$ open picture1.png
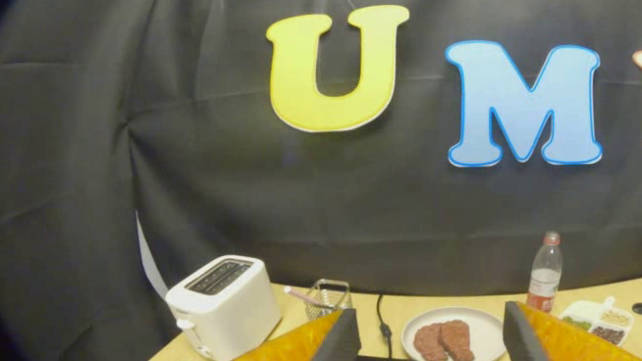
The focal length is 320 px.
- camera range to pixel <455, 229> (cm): 64
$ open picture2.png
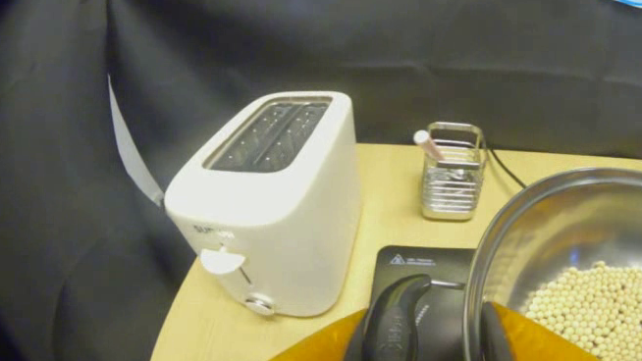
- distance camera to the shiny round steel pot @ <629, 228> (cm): 16
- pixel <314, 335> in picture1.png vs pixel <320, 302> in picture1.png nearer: pixel <314, 335> in picture1.png
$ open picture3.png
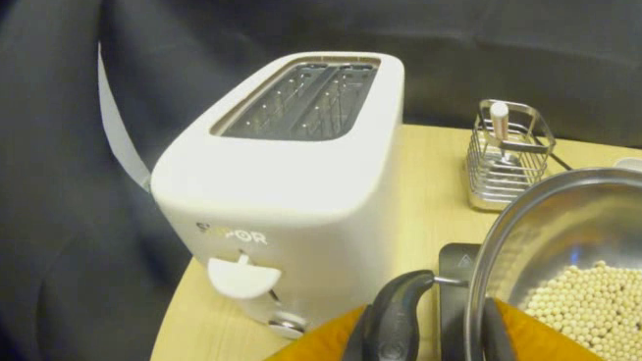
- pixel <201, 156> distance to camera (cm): 16
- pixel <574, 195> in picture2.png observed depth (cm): 17
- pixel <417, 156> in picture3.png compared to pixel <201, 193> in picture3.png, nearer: pixel <201, 193> in picture3.png
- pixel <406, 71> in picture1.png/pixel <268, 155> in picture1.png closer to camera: pixel <406, 71> in picture1.png
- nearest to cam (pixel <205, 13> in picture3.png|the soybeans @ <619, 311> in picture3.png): soybeans @ <619, 311> in picture3.png
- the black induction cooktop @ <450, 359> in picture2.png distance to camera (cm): 18
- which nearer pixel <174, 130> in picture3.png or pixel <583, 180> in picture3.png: pixel <583, 180> in picture3.png
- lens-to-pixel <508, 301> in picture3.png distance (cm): 16
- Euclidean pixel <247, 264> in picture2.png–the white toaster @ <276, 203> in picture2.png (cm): 7
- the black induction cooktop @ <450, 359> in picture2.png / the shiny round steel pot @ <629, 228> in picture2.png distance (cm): 20
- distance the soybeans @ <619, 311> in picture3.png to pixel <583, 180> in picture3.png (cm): 12
